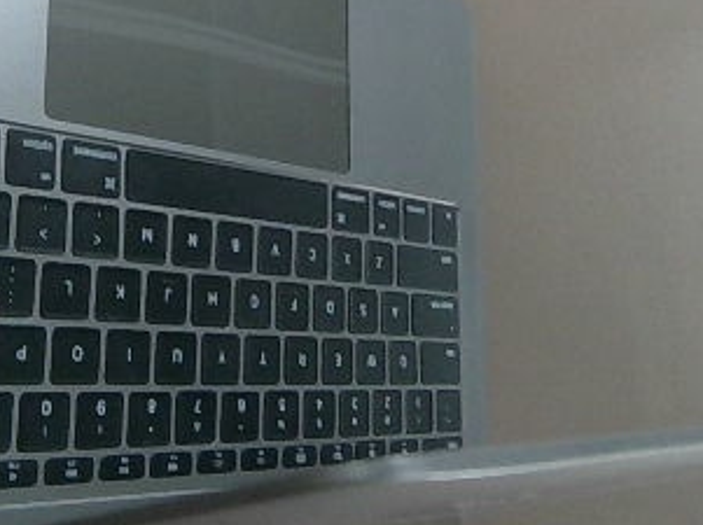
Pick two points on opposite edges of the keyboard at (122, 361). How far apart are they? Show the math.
Actual size ~ 10.5 cm
Edges: (111, 486), (143, 147)
Apparent size = sqrt((143 - 111)**2 + (486 - 147)**2) = 341 px
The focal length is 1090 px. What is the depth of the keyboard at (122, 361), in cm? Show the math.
Distance = focal length * actual size / apparent size = 1090 * 10.5 / 341 = 33.6 cm
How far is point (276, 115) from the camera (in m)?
0.39
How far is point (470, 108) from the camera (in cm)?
48.0
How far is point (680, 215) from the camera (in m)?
0.62
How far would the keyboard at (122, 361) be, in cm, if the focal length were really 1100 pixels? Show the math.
Distance = focal length * actual size / apparent size = 1100 * 10.5 / 341 = 33.9 cm
